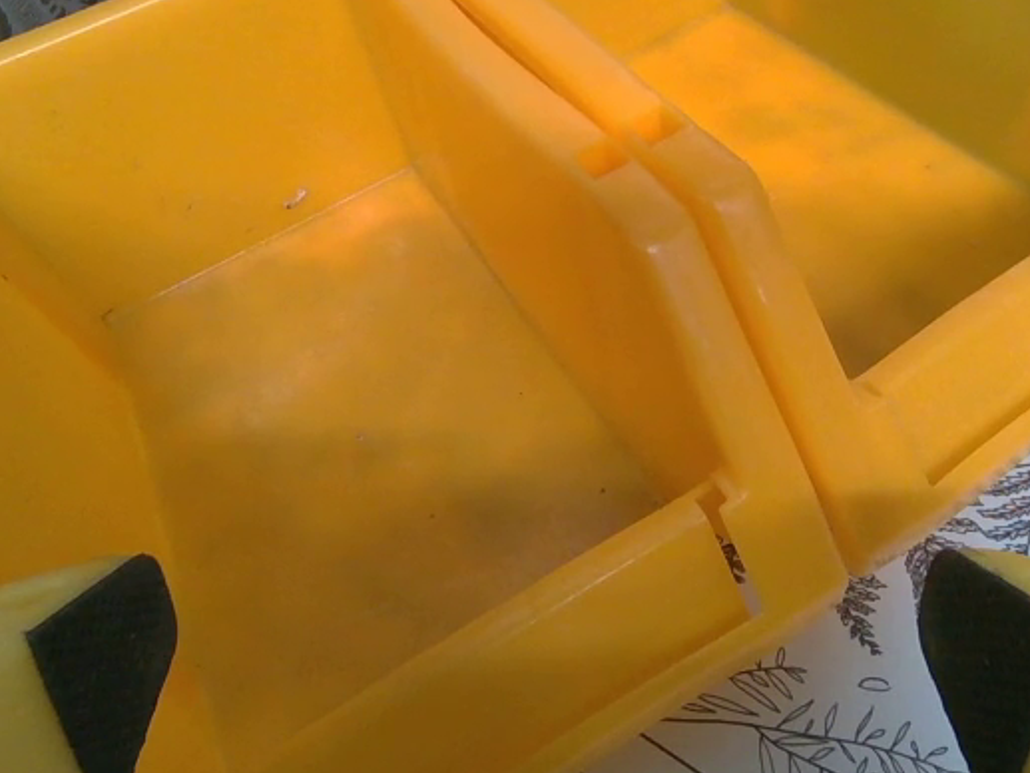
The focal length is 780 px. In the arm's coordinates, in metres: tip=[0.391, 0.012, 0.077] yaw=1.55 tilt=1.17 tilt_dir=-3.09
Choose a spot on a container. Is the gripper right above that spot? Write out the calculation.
Container: pixel (869, 40)
Where the gripper would land: (560, 628)
Offset right in the picture ≈ 0.089 m
Offset up in the picture ≈ 0.162 m
Picture right, in the arm's axes = (cos(yaw), sin(yaw)) = (cos(1.55), sin(1.55)) = (0.021, 1.000)
Picture up, in the arm's axes = (-sin(yaw), cos(yaw)) = (-1.000, 0.021)
Move = offset right × picture right + offset up × picture up = 0.089 × (0.021, 1.000) + 0.162 × (-1.000, 0.021) = (-0.160, 0.092) m
Target = tip + move = (0.391, 0.012) + (-0.160, 0.092) = (0.231, 0.104) m
Distance to move = √((-0.160)² + 0.092²) = 0.185 m
Lined up (within 0.02 m)? 0.185 ≥ 0.02, so no
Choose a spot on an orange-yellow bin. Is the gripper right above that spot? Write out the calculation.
Orange-yellow bin: pixel (275, 295)
Where the gripper would land: (560, 628)
Offset right in the picture ≈ -0.084 m
Offset up in the picture ≈ 0.110 m
Picture right, in the arm's axes = (cos(yaw), sin(yaw)) = (cos(1.55), sin(1.55)) = (0.021, 1.000)
Picture up, in the arm's axes = (-sin(yaw), cos(yaw)) = (-1.000, 0.021)
Move = offset right × picture right + offset up × picture up = -0.084 × (0.021, 1.000) + 0.110 × (-1.000, 0.021) = (-0.112, -0.082) m
Target = tip + move = (0.391, 0.012) + (-0.112, -0.082) = (0.279, -0.070) m
Distance to move = √((-0.112)² + (-0.082)²) = 0.139 m
Lined up (within 0.02 m)? 0.139 ≥ 0.02, so no
